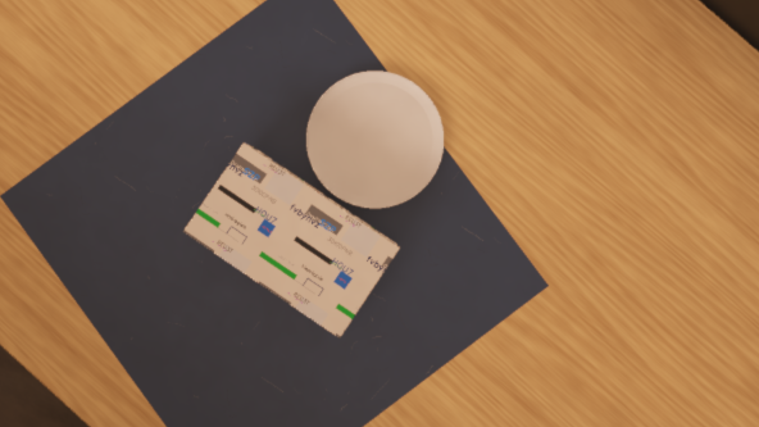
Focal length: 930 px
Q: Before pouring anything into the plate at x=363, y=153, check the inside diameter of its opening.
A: 152 mm
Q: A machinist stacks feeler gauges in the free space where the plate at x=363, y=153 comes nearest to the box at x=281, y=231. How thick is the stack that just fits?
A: 6 mm
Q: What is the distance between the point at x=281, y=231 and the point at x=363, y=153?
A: 143 mm
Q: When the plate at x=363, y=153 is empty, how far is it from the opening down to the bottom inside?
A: 9 mm
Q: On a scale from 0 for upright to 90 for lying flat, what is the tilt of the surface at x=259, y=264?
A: 90 deg
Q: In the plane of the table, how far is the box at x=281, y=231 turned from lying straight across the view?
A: 34 deg
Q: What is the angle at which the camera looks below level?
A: 88 deg
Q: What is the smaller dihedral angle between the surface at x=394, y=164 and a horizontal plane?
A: 0 deg
